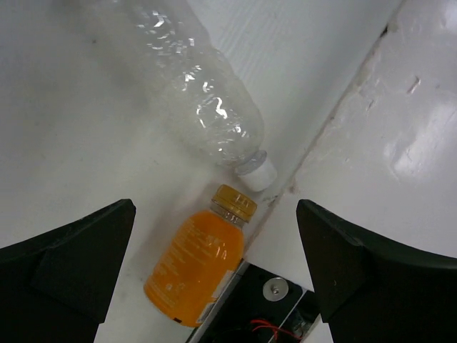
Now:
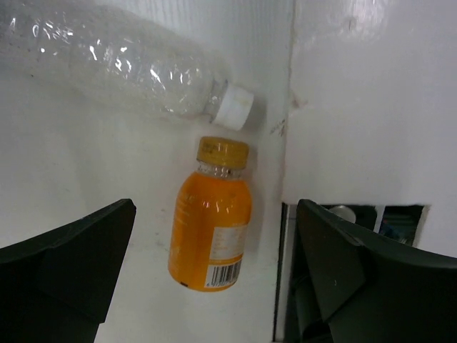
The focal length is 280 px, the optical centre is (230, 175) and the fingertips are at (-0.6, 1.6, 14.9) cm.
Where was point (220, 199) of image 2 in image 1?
[225, 240]
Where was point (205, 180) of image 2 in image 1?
[217, 219]
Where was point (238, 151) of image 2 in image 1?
[251, 208]
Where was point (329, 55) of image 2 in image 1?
[330, 170]
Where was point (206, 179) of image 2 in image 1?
[217, 218]
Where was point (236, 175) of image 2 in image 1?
[240, 225]
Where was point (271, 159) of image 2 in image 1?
[255, 222]
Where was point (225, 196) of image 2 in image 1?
[228, 239]
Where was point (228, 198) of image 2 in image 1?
[230, 242]
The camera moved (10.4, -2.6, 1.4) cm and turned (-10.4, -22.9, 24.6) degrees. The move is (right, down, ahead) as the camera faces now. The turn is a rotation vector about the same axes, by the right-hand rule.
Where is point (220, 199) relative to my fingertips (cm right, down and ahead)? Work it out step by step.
Match in image 1: (225, 240)
Lens distortion: small
Corrected for the turn = (225, 240) rotated by (10.4, 22.9, -24.6) degrees = (357, 163)
Disparity in x = 357 - 220 = 137 px
Pixels from centre = 357 - 230 = 127 px
Depth = (focal length * move right - pixels from centre * move ahead) / disparity = (280 * 10.4 - 127 * 1.4) / 137 = (2912 - 177.8) / 137 = 2734.2 / 137 = 20.0 cm
Right of the camera = (x - centre x) * depth / focal length = (220 - 230) * 20.0 / 280 = -0.7 cm
Down from the camera = (y - centre y) * depth / focal length = (199 - 175) * 20.0 / 280 = 1.7 cm
From the fingertips = (right, down, depth) - fingertips = (-0.7, 1.7, 20.0) - (-0.6, 1.6, 14.9) = (-0.1, 0.1, 5.1) cm
If I closed now, would that point be between the fingertips? no
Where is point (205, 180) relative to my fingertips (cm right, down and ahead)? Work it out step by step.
Match in image 1: (217, 219)
Lens distortion: small
Corrected for the turn = (217, 219) rotated by (10.4, 22.9, -24.6) degrees = (340, 146)
Disparity in x = 340 - 205 = 135 px
Pixels from centre = 340 - 230 = 110 px
Depth = (focal length * move right - pixels from centre * move ahead) / disparity = (280 * 10.4 - 110 * 1.4) / 135 = (2912 - 154) / 135 = 2758 / 135 = 20.4 cm
Right of the camera = (x - centre x) * depth / focal length = (205 - 230) * 20.4 / 280 = -1.8 cm
Down from the camera = (y - centre y) * depth / focal length = (180 - 175) * 20.4 / 280 = 0.4 cm
From the fingertips = (right, down, depth) - fingertips = (-1.8, 0.4, 20.4) - (-0.6, 1.6, 14.9) = (-1.2, -1.2, 5.5) cm
If I closed now, would that point be between the fingertips? no
